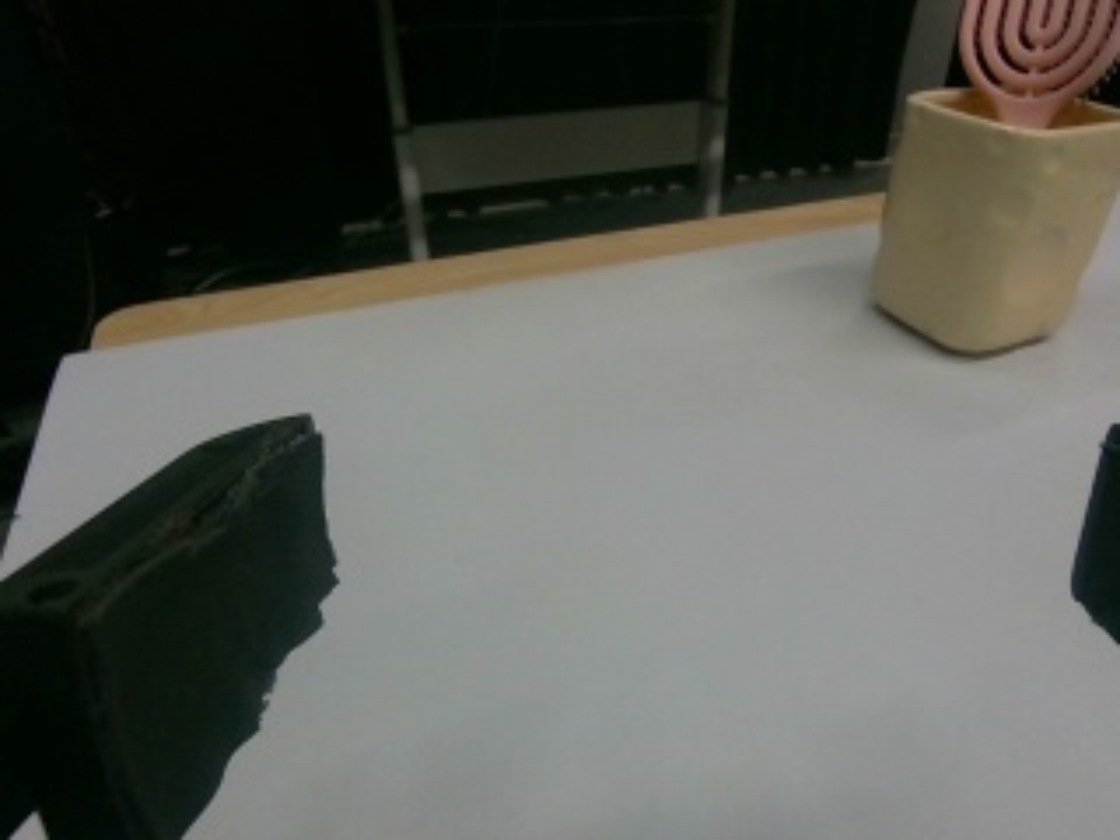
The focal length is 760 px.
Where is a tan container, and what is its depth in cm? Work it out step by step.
Position in the image: (1002, 190)
Opposite edges: (968, 350), (1020, 132)
Span in pixels = √((1020 − 968)² + (350 − 132)²) = 224 px
Physical span ≈ 10.2 cm
Distance = focal length × physical span ÷ span in pixels = 760 × 10.2 ÷ 224 = 34.6 cm
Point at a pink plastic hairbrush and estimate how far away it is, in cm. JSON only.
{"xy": [1041, 43], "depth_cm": 35.0}
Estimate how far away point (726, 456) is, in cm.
30.8
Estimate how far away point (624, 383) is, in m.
0.351
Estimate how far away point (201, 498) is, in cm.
7.1
